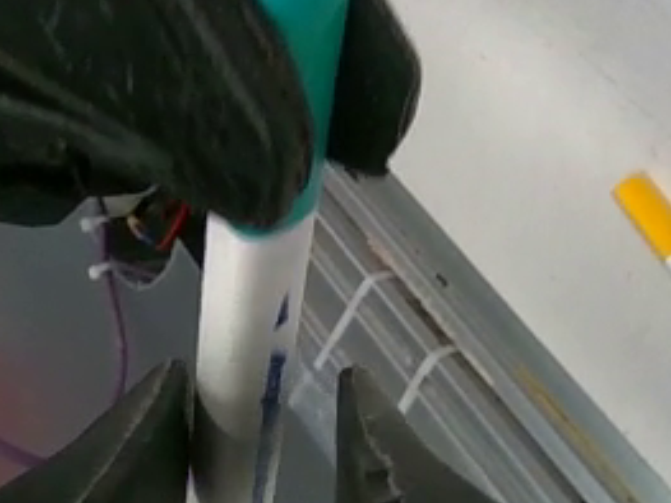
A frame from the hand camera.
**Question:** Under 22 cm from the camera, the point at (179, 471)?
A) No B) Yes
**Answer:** B

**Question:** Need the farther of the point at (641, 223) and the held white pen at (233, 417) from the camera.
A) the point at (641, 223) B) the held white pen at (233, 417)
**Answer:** A

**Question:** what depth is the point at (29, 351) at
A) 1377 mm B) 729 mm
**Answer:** B

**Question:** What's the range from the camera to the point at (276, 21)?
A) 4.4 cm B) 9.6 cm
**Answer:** B

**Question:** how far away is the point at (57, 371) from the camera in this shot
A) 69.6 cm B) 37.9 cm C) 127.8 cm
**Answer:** A

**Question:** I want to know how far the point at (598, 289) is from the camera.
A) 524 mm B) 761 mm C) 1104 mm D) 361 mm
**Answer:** D

